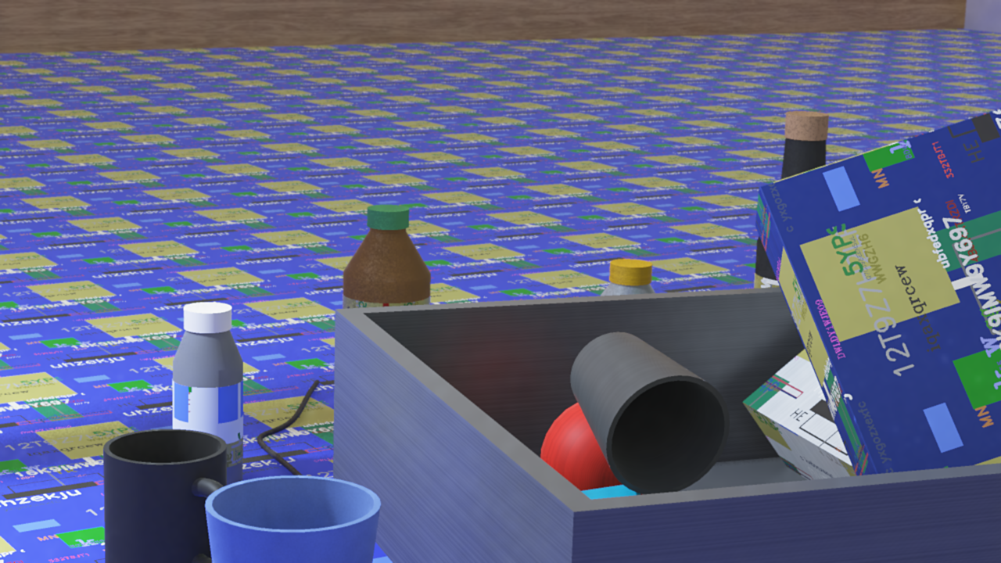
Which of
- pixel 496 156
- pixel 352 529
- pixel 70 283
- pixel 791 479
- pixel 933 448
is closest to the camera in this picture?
pixel 352 529

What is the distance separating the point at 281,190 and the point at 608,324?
1.157 metres

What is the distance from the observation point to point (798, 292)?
3.507 ft

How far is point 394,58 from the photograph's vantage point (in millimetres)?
4017

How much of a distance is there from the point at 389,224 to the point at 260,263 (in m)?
0.592

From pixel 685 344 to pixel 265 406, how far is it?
1.088ft

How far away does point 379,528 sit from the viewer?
44.39 inches

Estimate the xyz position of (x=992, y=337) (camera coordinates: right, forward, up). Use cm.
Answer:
(26.7, 103.9, -3.0)

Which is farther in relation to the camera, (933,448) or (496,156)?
(496,156)

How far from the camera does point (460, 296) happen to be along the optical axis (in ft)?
5.896

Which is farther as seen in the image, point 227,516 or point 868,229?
point 868,229

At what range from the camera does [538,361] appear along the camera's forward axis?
1242 mm

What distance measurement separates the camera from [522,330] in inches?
48.56

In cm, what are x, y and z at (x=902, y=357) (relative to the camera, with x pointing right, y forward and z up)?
(21.8, 103.9, -4.1)

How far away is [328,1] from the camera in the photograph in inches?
166.89

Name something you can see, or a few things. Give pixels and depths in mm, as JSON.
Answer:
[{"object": "mug", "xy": [160, 495], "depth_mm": 1026}]

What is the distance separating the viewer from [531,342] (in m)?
1.237

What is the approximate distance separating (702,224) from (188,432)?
1.210 metres
